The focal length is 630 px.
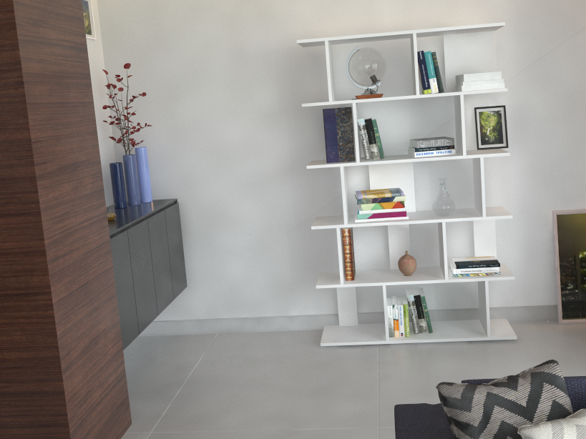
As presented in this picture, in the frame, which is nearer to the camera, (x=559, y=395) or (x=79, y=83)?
(x=559, y=395)

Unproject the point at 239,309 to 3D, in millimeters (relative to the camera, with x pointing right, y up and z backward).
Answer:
(-349, -589, -4199)

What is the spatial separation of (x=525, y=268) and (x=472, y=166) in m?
0.72

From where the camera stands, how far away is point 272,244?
4085 millimetres

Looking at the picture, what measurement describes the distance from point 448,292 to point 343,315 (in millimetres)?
683

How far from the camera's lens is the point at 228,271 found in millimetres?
4157

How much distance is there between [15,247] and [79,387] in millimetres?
638

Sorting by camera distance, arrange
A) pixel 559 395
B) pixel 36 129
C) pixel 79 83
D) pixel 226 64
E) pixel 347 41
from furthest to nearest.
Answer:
1. pixel 226 64
2. pixel 347 41
3. pixel 79 83
4. pixel 36 129
5. pixel 559 395

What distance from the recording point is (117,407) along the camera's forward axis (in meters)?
2.99

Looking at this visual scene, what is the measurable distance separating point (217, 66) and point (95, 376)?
2012 mm

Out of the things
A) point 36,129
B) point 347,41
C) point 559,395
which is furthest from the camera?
point 347,41

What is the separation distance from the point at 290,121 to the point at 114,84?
1079 millimetres

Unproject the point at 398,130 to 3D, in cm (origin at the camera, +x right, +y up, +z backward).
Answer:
(65, 55, -384)

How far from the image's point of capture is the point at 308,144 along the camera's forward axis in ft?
12.9

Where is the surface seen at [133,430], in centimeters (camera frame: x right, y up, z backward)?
(-75, -99, -307)

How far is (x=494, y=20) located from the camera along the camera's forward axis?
3.64 m

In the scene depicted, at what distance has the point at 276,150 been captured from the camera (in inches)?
156

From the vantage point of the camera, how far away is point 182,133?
13.2 ft

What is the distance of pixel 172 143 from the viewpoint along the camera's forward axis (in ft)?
13.3

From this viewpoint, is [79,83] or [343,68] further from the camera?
[343,68]

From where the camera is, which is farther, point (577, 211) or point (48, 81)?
point (577, 211)

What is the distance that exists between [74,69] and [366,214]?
1800 mm

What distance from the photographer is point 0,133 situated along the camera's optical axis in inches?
92.6
